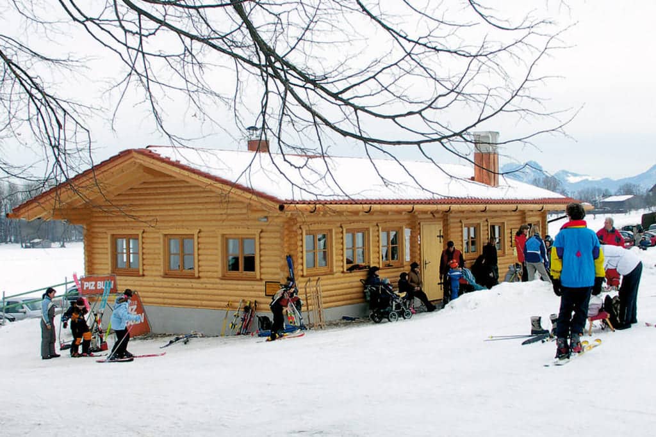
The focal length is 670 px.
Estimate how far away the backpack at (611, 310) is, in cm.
791.0
